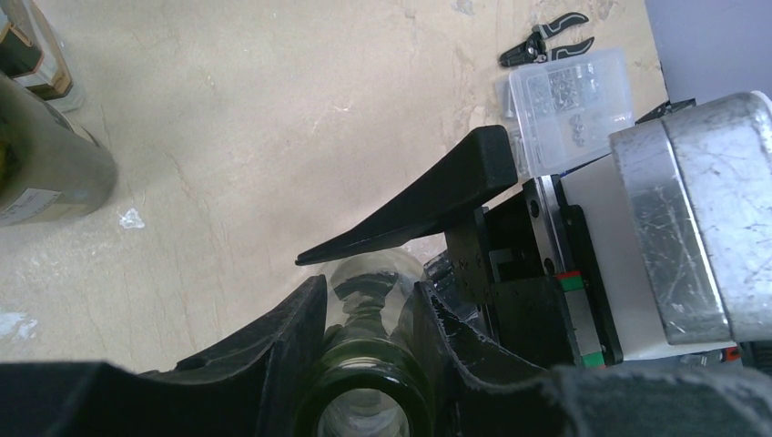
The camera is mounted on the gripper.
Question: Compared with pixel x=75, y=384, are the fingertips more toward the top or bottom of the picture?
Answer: top

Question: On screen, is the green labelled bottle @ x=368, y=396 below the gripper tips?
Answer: yes

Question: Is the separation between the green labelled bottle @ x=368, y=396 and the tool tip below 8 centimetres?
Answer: yes

